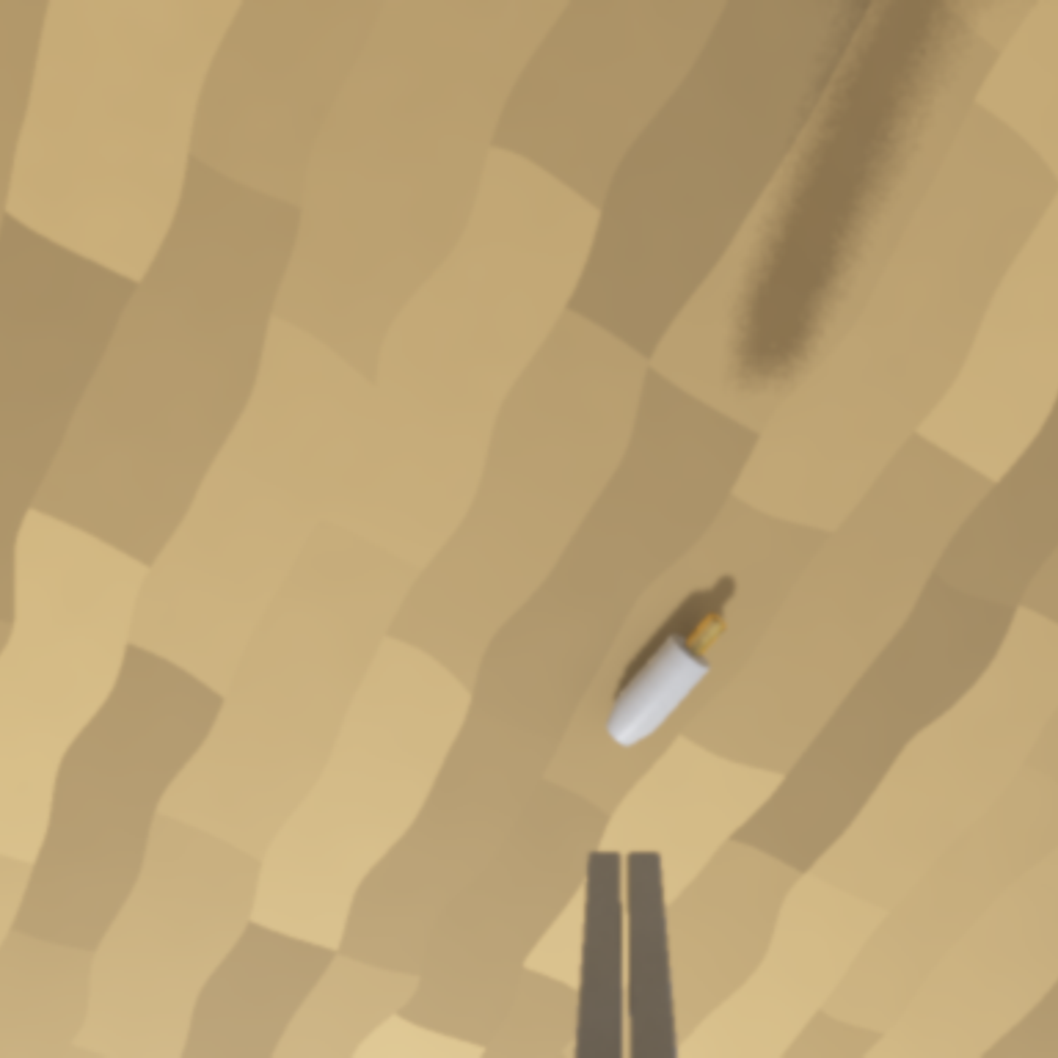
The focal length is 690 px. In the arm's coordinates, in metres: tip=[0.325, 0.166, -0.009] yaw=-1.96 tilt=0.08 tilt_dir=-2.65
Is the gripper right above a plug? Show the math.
Plug: at (662, 681)
Where the gripper would land: (605, 673)
Gap right in the image: about 0.014 m
Gap up in the image: about 0.003 m
Image right, in the arm's axes = (cos(yaw), sin(yaw)) = (cos(-1.96), sin(-1.96)) = (-0.379, -0.925)
Image up, in the arm's axes = (-sin(yaw), cos(yaw)) = (0.925, -0.379)
Move = gap right * image right + gap up * image up = 0.014 * (-0.379, -0.925) + 0.003 * (0.925, -0.379) = (-0.003, -0.014) m
New position = tip + move = (0.325, 0.166) + (-0.003, -0.014) = (0.322, 0.152) m
Length of the move = sqrt((-0.003)^2 + (-0.014)^2) = 0.014 m
Lined up (within 0.02 m)? 0.014 < 0.02, so yes
